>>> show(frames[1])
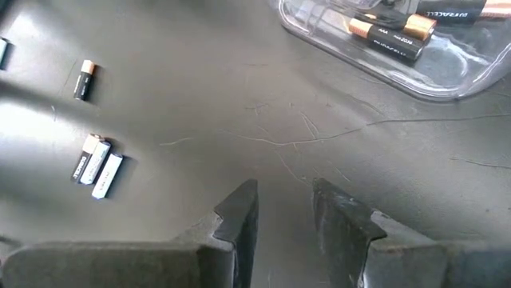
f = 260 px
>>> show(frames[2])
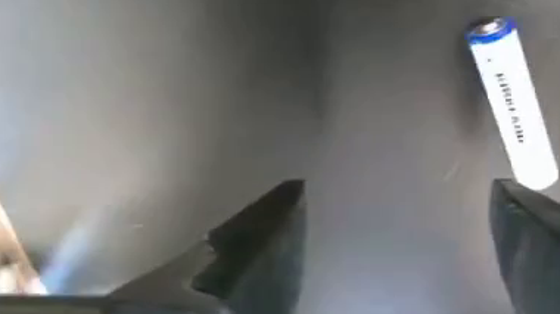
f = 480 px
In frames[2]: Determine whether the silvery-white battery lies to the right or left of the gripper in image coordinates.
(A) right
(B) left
A
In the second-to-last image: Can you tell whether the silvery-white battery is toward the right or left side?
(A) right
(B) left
B
